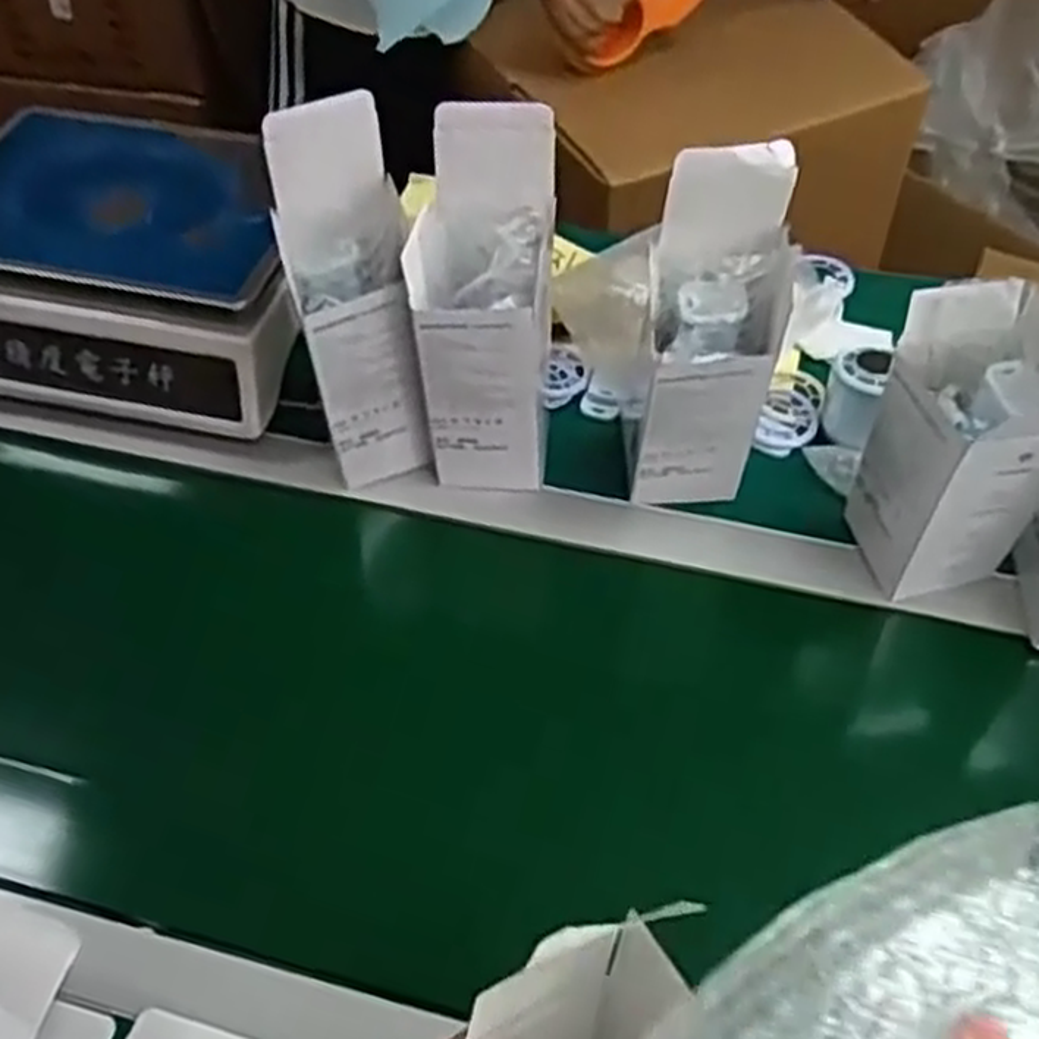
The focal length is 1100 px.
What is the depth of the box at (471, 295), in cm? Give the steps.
Opposite edges: (485, 103), (468, 488)
True size ≈ 24.4 cm
Apparent size = √((485 - 468)² + (488 - 103)²) = 385 px
Depth = focal length × true size / apparent size = 1100 × 24.4 / 385 = 69.7 cm
